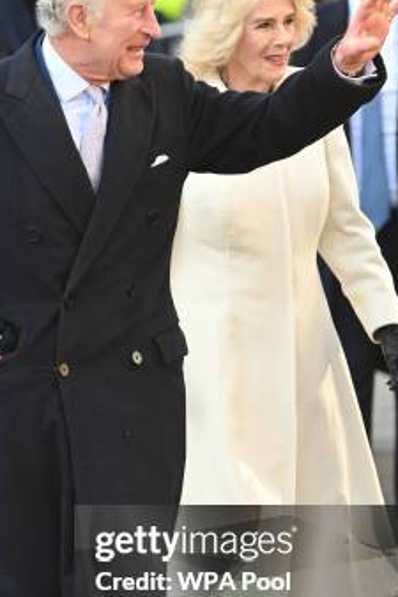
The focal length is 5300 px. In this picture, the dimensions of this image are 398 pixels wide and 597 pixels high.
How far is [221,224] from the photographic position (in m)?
12.2

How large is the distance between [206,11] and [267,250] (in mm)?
565

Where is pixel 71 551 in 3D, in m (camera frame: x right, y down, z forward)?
(-0.26, 0.51, 10.78)

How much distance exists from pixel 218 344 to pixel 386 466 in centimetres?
711

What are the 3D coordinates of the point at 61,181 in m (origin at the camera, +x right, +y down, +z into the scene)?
(-0.28, -0.23, 10.65)

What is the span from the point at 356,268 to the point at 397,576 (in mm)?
959

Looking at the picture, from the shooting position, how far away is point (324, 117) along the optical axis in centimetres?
1063

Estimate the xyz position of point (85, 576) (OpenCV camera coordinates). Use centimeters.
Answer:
(-23, 56, 1076)

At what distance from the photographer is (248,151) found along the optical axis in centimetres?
1093

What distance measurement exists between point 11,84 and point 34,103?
90 mm

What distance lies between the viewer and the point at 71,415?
1070cm

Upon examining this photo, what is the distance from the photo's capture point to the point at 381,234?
16.0m

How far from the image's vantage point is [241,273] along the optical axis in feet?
40.0

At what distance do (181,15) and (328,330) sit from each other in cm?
2643

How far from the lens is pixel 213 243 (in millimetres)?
12207

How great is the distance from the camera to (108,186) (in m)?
10.7

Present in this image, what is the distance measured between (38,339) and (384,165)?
5.32m

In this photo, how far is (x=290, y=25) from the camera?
12083 millimetres
